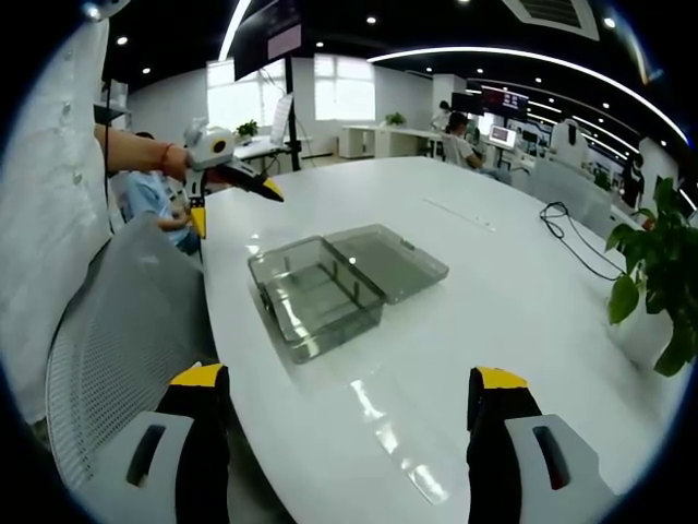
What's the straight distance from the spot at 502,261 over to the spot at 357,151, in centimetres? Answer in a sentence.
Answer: The spot at 357,151 lies at a distance from the spot at 502,261 of about 490.9 centimetres.
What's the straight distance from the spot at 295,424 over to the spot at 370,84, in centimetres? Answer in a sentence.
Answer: The spot at 370,84 lies at a distance from the spot at 295,424 of about 622.2 centimetres.
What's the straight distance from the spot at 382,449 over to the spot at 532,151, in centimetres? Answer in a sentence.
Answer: The spot at 532,151 lies at a distance from the spot at 382,449 of about 701.0 centimetres.
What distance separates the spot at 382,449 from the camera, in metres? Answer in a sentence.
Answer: The z-distance from the camera to the spot at 382,449 is 0.151 metres.
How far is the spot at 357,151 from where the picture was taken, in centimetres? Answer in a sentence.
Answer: From the viewpoint of this photo, the spot at 357,151 is 458.7 centimetres away.
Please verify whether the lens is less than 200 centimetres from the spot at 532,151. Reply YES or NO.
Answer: NO
